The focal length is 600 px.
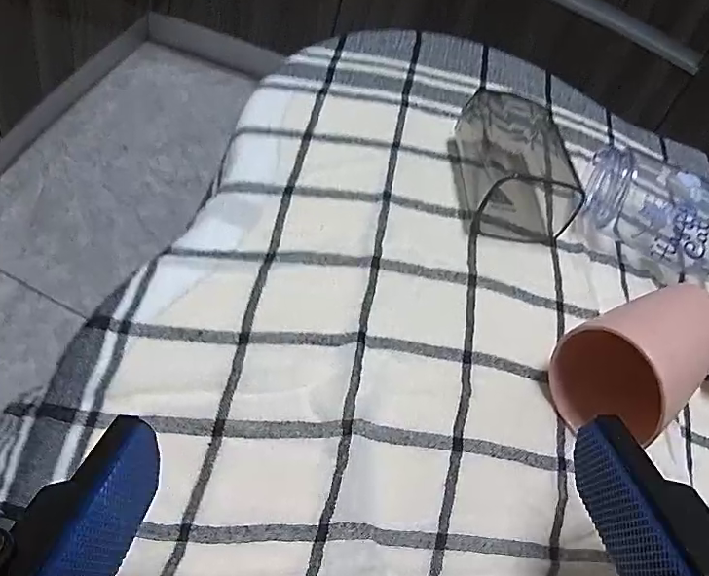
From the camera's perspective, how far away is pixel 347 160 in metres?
0.380

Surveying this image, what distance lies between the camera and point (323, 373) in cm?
29.2

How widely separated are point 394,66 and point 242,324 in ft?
0.874

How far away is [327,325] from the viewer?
30.8 cm

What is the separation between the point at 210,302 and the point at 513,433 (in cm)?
17.0

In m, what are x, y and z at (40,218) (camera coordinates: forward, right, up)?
(0.842, -0.492, 0.104)

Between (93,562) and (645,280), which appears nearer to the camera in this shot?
(93,562)

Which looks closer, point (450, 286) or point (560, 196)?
point (450, 286)

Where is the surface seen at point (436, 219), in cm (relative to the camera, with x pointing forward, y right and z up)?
(36.9, 5.1, 4.3)

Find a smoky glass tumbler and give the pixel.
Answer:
[513,175]

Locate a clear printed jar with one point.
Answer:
(670, 224)

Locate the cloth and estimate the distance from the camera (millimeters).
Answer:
(354,303), 319 millimeters

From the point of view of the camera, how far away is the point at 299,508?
9.87 inches

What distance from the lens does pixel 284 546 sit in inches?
9.42

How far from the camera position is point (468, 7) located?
864mm

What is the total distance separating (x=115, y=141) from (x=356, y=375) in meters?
0.837

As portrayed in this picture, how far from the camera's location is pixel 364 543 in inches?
9.77

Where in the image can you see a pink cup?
[636, 367]

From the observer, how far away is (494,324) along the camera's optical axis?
335mm

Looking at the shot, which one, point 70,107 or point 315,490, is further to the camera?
point 70,107

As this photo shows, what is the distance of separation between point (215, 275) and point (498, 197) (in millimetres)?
197
